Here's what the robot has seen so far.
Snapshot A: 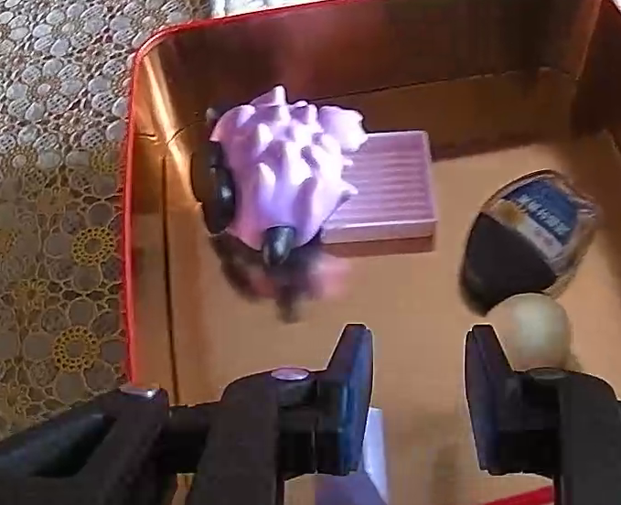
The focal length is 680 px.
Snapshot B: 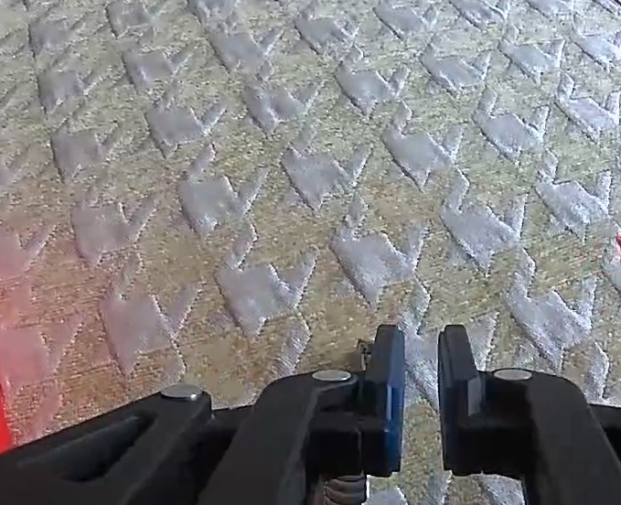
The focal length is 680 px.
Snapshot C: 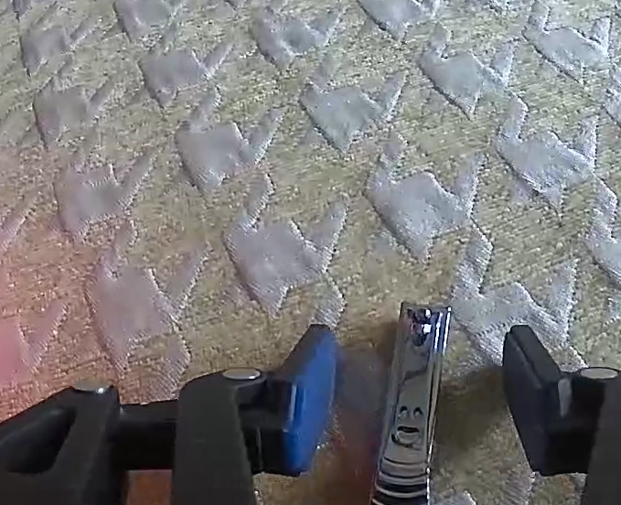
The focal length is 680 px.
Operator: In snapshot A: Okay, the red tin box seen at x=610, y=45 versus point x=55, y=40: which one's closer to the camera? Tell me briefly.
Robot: The red tin box seen at x=610, y=45, I think.
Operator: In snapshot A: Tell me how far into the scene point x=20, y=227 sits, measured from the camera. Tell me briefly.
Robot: Somewhere near 282 mm.
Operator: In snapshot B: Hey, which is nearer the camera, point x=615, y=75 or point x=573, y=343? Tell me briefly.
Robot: The closer one is point x=573, y=343.
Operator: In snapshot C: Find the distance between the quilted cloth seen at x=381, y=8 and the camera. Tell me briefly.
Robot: That's 250 mm.
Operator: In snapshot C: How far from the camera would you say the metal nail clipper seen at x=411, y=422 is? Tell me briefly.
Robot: Estimated at 143 mm.
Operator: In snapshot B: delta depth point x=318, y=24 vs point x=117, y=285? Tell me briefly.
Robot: Depth difference is 90 mm.
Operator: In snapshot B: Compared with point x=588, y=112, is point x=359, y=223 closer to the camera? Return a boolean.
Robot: True
